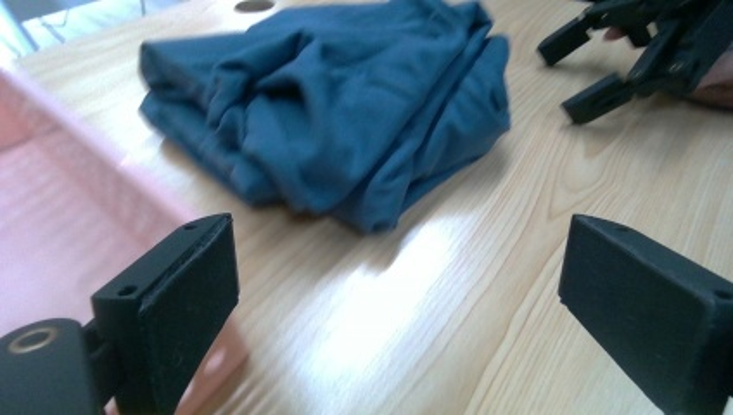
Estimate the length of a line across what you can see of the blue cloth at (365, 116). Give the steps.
Real size ≈ 23.5 cm
Endpoints: (153, 125), (507, 110)
Size in pixels = √((507 − 153)² + (125 − 110)²) = 354 px
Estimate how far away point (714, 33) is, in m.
0.23
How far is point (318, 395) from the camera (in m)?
0.16
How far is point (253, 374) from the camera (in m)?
0.16
